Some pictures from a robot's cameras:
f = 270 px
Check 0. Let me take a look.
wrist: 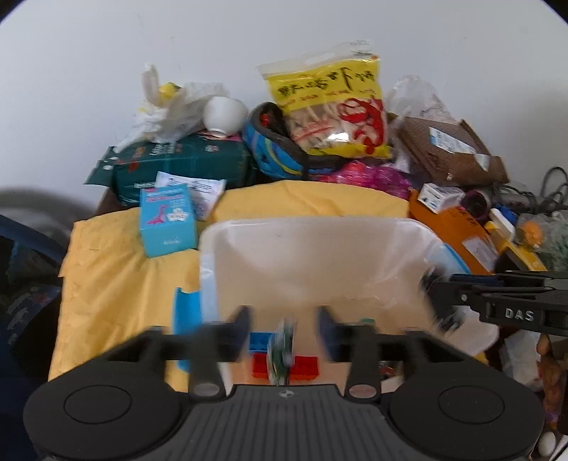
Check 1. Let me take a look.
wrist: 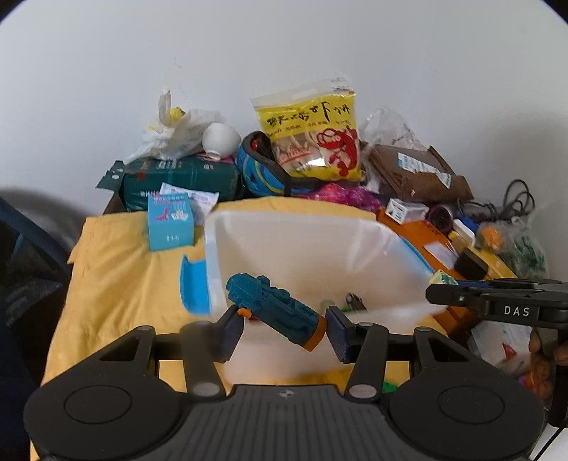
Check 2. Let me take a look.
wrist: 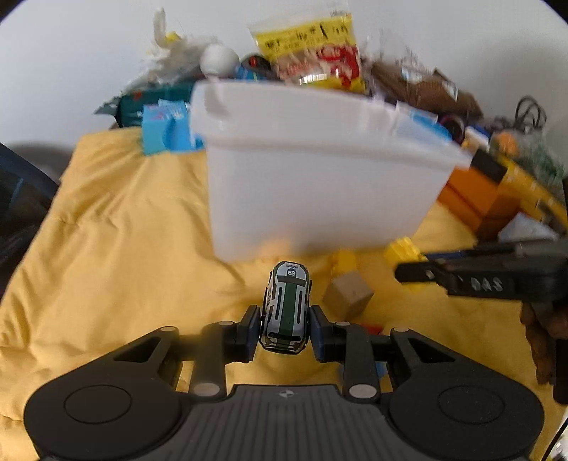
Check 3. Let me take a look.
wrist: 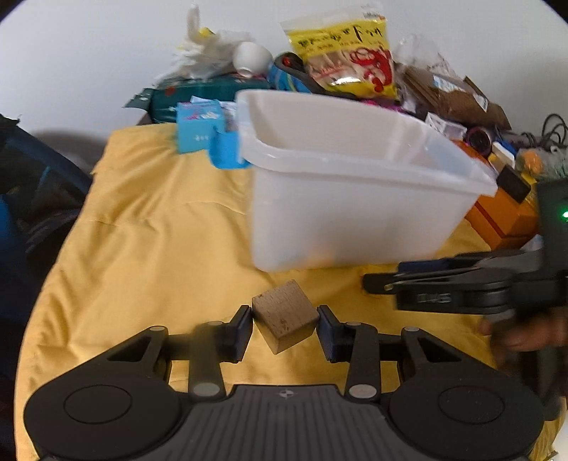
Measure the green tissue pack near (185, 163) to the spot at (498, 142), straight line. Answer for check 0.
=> Roughly 36.0 inches
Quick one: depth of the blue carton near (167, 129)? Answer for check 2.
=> Roughly 13.7 inches
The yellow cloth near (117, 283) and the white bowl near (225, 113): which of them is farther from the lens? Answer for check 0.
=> The white bowl
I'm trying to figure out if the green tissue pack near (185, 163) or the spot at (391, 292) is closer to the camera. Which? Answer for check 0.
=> The spot at (391, 292)
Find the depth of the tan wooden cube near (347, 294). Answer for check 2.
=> Roughly 7.9 inches
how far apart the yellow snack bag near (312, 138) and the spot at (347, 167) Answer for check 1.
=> Roughly 4.2 inches
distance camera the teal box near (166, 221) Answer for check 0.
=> Roughly 13.0 inches
